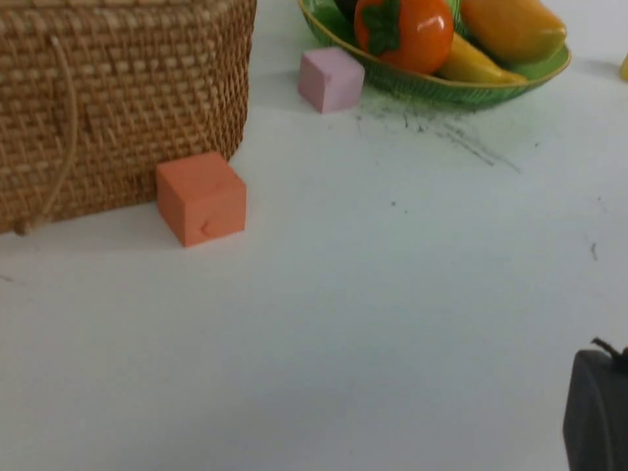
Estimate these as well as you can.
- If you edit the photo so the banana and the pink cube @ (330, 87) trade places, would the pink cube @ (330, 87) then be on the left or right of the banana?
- right
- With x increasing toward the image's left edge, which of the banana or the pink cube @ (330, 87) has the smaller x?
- the banana
